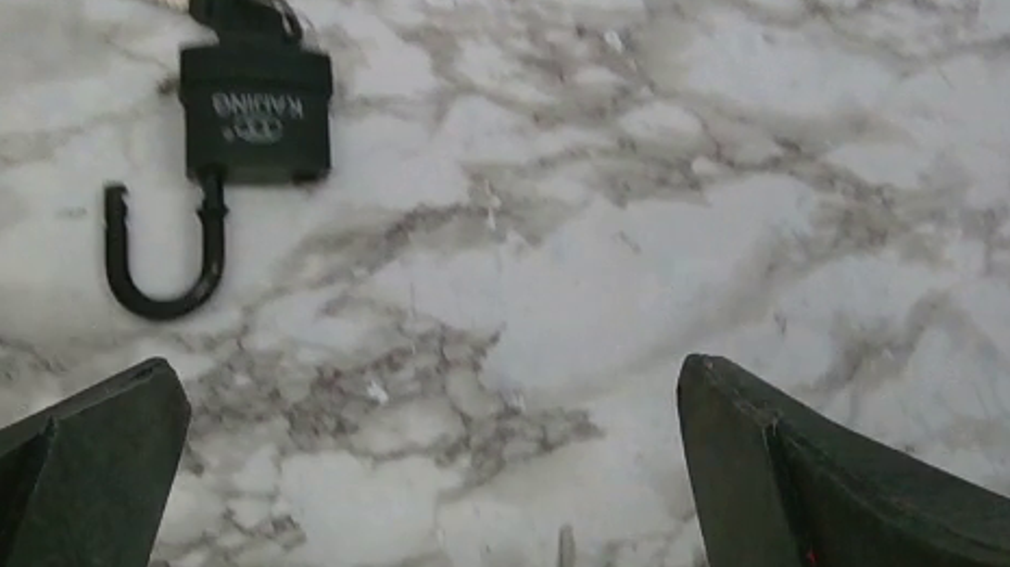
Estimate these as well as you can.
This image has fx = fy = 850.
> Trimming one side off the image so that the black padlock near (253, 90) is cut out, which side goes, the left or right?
left
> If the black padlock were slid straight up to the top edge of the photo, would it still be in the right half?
no
